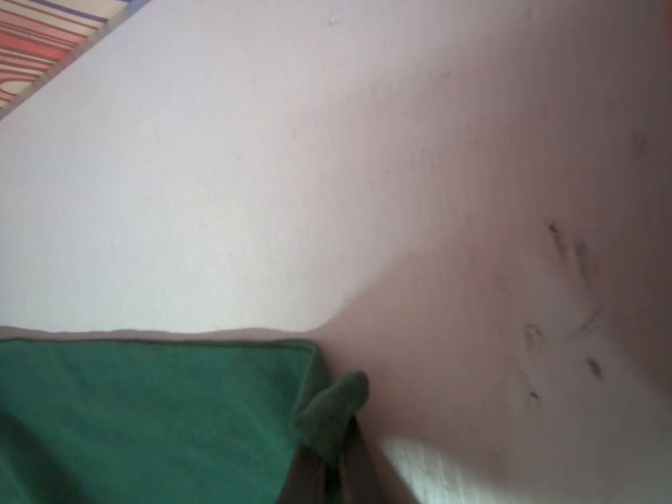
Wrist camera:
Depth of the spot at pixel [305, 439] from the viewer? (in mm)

73

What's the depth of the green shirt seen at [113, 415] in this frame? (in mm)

151

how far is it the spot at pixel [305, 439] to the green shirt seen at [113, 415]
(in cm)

14.3

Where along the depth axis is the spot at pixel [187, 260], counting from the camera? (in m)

0.139

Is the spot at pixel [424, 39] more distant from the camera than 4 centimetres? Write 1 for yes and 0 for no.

1

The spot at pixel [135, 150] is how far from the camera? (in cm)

15.9

